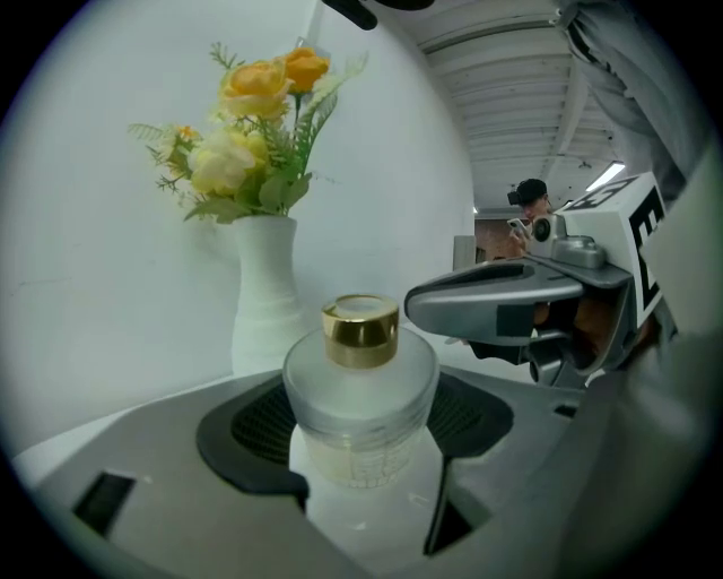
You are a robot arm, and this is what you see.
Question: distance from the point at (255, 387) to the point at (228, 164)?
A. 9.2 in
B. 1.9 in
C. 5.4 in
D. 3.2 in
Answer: C.

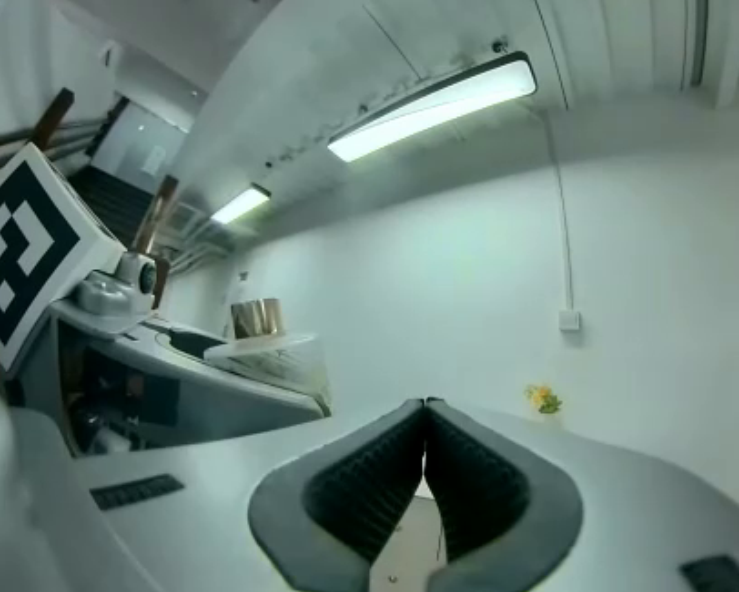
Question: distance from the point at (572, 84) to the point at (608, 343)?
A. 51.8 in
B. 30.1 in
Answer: A.

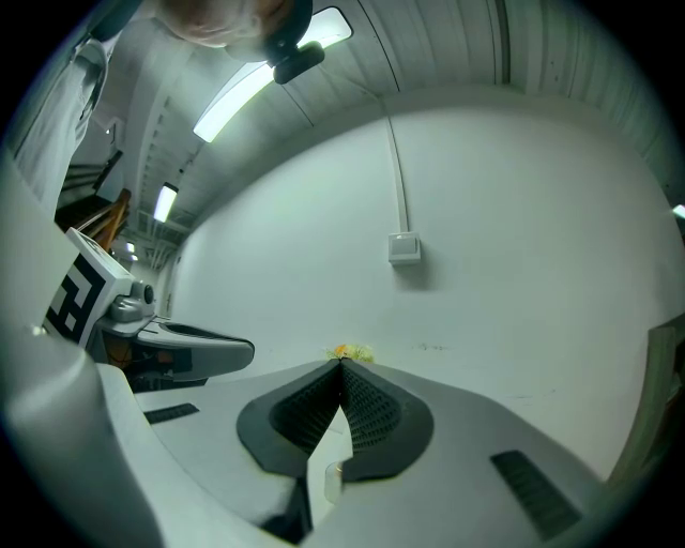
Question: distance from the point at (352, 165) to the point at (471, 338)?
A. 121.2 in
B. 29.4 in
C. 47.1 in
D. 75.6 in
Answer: B.

